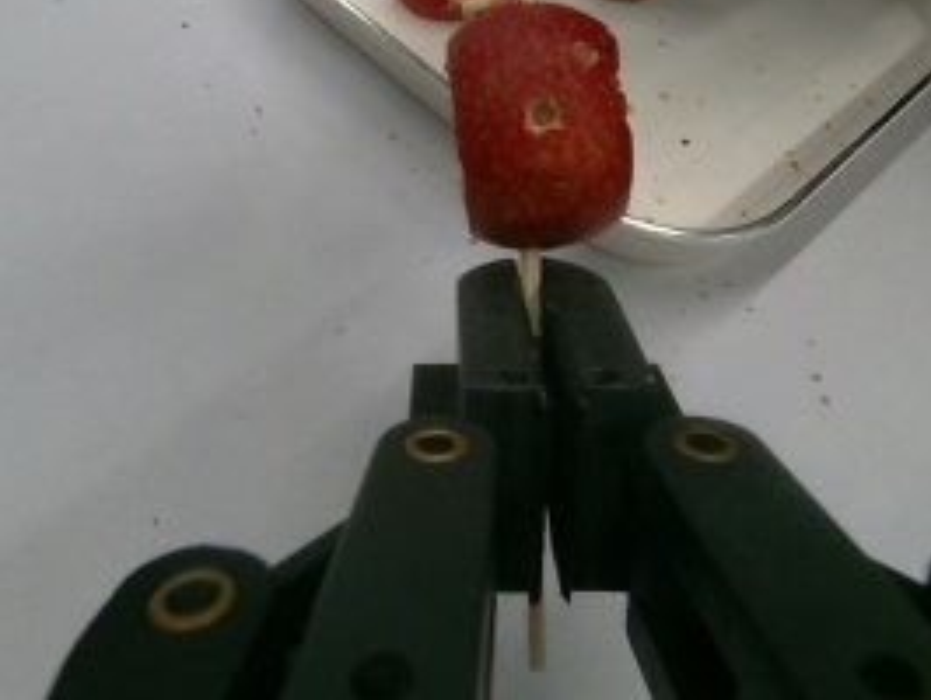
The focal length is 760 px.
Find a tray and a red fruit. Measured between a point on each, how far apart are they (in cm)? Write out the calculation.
Tray: at (827, 8), depth ≈ 20.7 cm
Red fruit: at (533, 54), depth ≈ 7.5 cm
Offset across the image ≈ 11.0 cm
Depth offset = 20.7 − 7.5 = 13.2 cm
Total distance = √(offset across the image² + depth offset²) = √(11.0² + 13.2²) = 17.2 cm
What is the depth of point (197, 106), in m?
0.17
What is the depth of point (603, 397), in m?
0.07
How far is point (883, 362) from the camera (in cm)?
14.8
